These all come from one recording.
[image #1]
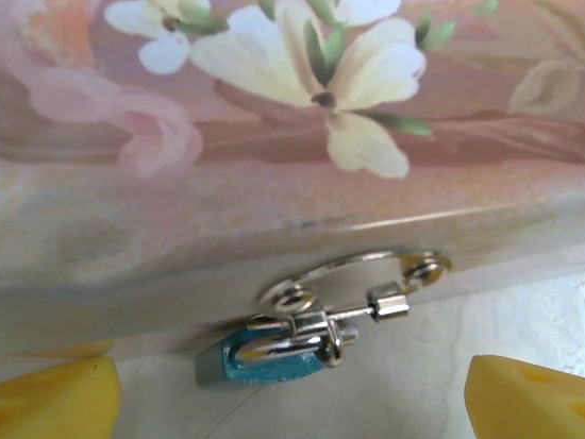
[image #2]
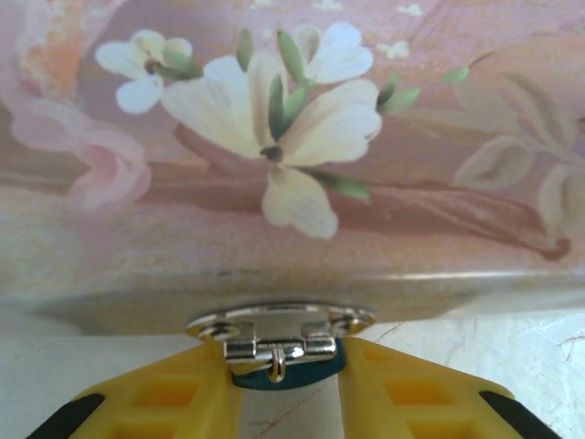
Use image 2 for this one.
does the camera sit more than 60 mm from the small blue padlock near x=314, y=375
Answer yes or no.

Yes.

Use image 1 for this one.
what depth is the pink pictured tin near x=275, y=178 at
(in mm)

59 mm.

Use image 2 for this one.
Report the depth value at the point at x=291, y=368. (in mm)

82 mm.

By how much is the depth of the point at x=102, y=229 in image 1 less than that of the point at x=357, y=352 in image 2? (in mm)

25 mm.

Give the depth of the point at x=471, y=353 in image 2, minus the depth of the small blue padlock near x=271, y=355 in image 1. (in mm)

27 mm.

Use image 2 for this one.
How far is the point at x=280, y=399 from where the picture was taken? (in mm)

110 mm.

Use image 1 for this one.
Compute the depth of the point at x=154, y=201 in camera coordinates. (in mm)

56 mm.

